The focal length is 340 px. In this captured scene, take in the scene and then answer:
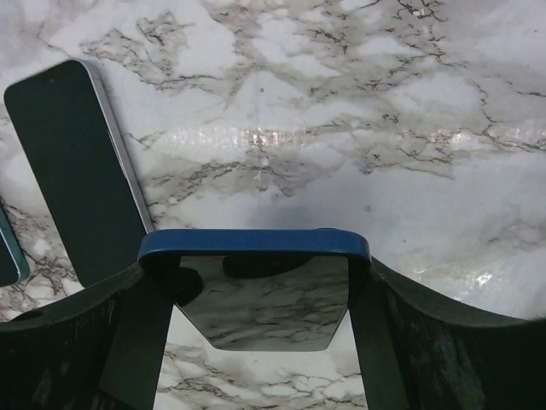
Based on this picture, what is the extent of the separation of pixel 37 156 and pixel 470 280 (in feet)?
0.920

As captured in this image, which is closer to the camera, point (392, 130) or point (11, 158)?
point (392, 130)

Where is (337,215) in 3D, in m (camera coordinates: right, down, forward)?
(0.036, 0.005, 0.195)

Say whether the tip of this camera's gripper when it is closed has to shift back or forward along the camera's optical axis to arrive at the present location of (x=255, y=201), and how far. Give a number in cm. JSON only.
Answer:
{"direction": "forward", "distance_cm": 5.5}

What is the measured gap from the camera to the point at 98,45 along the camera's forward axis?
0.203m

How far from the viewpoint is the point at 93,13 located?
19.9 cm

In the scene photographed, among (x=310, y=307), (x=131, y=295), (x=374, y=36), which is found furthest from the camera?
(x=374, y=36)

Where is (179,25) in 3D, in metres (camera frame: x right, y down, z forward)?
(-0.055, -0.104, 0.190)

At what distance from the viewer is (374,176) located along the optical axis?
18.6 cm

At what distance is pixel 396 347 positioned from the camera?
0.267ft

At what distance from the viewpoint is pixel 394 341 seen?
0.272 feet

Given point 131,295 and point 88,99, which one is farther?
point 88,99

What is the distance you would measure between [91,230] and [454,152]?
0.229 meters

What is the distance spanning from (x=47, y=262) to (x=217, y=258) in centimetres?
21.5

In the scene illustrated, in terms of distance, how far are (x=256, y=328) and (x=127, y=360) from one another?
0.083 m

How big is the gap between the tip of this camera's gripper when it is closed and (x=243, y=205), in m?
0.062

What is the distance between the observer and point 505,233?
0.178 m

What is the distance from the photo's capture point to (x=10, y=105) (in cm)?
21.5

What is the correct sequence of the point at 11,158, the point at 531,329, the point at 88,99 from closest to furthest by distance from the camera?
1. the point at 531,329
2. the point at 88,99
3. the point at 11,158

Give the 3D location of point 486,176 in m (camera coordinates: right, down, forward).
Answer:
(0.111, -0.016, 0.174)

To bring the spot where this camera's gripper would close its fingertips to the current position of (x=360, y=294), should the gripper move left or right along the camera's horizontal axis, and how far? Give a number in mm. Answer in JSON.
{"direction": "right", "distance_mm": 36}

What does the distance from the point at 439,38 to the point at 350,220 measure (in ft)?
0.339

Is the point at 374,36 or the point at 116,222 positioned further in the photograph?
the point at 116,222

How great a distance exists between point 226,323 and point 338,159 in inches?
4.14

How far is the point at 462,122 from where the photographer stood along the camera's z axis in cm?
17.0

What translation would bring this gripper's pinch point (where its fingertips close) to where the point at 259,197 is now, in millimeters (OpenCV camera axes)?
(-3, -25, 54)

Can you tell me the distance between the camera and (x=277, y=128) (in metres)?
0.191
